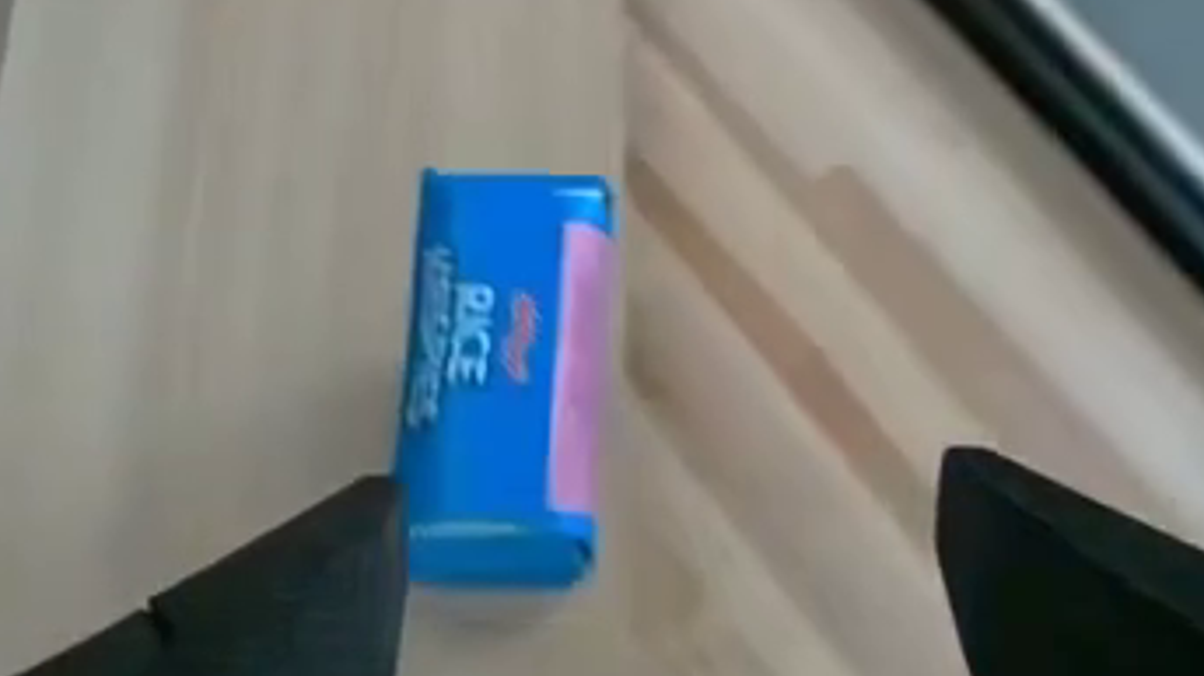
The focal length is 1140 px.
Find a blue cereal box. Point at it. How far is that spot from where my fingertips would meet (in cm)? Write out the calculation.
Where the fingertips would meet: pixel (679, 496), depth ≈ 10.9 cm
Blue cereal box: pixel (516, 271), depth ≈ 20.3 cm
Forward = object depth - fingertip depth = 20.3 - 10.9 = 9.4 cm
Right of the fingertips ≈ -2.0 cm
Down from the fingertips ≈ -2.4 cm
Distance = sqrt(forward^2 + right^2 + down^2) = sqrt(9.4^2 + (-2.0)^2 + (-2.4)^2) = 9.9 cm
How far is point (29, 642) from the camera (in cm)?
30.2
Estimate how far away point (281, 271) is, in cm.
33.6
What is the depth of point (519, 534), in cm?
19.0
